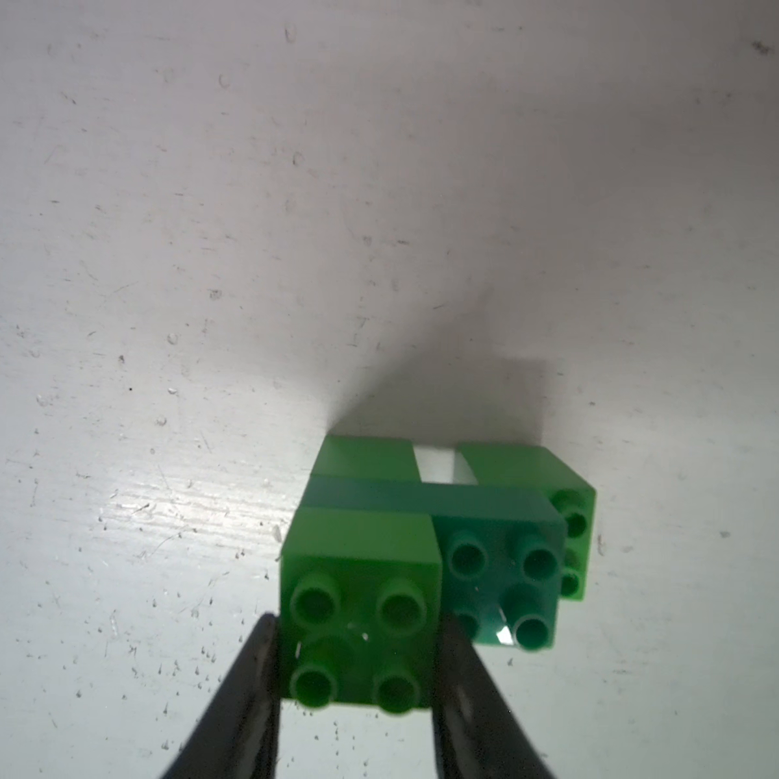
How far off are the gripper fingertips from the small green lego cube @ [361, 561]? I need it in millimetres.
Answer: 21 millimetres
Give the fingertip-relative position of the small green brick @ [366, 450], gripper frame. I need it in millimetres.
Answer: right by 2 millimetres, up by 3 millimetres, forward by 61 millimetres
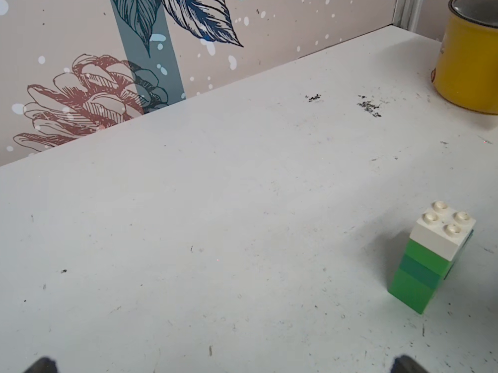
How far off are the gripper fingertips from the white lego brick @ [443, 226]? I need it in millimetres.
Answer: 232 millimetres
